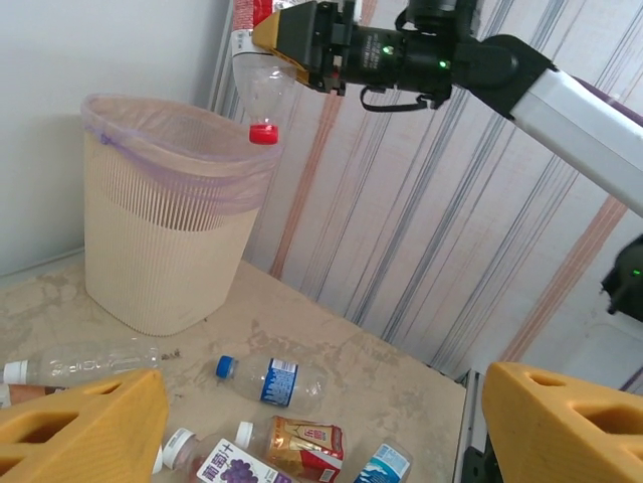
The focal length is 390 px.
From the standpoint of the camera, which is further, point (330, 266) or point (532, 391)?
point (330, 266)

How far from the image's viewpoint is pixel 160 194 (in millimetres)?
489

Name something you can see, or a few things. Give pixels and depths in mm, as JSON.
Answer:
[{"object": "pink liner", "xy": [130, 151], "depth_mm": 474}]

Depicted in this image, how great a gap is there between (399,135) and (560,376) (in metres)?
0.709

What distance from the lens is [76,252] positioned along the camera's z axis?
75.9 centimetres

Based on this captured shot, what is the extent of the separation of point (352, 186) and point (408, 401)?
41.9 cm

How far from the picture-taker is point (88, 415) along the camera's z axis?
0.226 feet

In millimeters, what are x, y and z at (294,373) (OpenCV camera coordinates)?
(-32, 191, 554)

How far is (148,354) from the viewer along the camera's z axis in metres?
0.502

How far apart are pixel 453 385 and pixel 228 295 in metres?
0.461

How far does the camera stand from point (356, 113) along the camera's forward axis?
0.767m

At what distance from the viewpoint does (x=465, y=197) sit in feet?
2.371

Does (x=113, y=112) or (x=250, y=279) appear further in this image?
(x=250, y=279)

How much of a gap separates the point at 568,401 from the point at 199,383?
55.9 centimetres

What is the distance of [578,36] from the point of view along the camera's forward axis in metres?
0.597

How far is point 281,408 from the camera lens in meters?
0.563

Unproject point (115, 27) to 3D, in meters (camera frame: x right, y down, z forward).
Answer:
(-0.344, -0.358, 0.657)

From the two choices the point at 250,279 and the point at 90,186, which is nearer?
the point at 90,186
